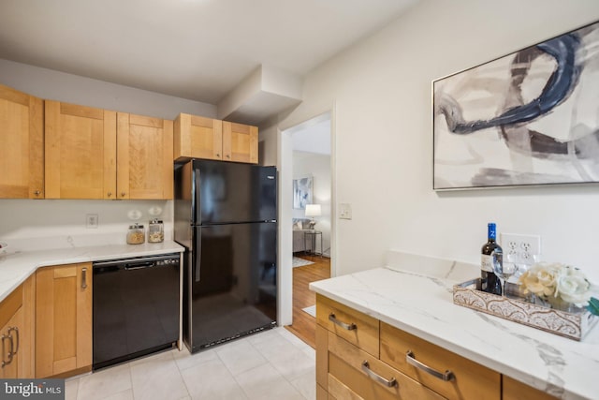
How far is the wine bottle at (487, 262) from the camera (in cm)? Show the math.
Endpoints: (491, 222), (490, 293)
Real size ≈ 27.8 cm
Size in the image = √((491 - 490)² + (293 - 222)²) = 71 px
Focal length ≈ 260 px
Distance = focal length × real size / size in the image = 260 × 27.8 / 71 = 101.8 cm
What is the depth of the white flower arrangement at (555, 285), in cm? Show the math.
Endpoints: (519, 278), (591, 294)
Real size ≈ 23.6 cm
Size in the image = √((591 - 519)² + (294 - 278)²) = 74 px
Distance = focal length × real size / size in the image = 260 × 23.6 / 74 = 82.9 cm
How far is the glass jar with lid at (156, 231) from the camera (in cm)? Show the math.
Endpoints: (155, 219), (155, 243)
Real size ≈ 24.1 cm
Size in the image = 243 - 219 = 24 px
Distance = focal length × real size / size in the image = 260 × 24.1 / 24 = 261.1 cm
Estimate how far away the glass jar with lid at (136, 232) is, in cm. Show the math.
Endpoints: (136, 223), (136, 244)
Real size ≈ 21.0 cm
Size in the image = 244 - 223 = 21 px
Distance = focal length × real size / size in the image = 260 × 21.0 / 21 = 260.0 cm
